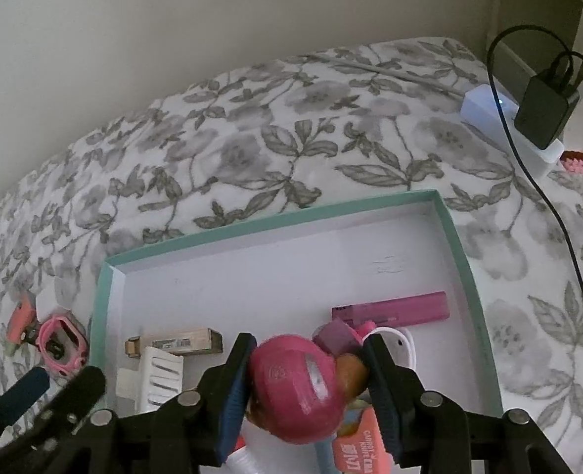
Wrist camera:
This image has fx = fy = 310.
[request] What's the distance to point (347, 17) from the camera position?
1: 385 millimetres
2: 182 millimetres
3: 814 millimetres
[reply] 1
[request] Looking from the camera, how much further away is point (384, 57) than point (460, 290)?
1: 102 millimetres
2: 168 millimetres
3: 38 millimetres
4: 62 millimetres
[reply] 2
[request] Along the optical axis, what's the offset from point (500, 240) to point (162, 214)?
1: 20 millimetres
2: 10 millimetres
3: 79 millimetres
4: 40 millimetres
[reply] 3
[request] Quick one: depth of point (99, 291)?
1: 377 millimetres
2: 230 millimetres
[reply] 2
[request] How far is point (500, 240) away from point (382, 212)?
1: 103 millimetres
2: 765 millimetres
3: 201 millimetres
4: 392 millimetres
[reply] 1
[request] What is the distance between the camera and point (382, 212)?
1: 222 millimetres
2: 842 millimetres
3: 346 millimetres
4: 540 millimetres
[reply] 1
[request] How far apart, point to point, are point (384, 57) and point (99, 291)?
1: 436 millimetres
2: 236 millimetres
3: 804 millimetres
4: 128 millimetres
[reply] 1
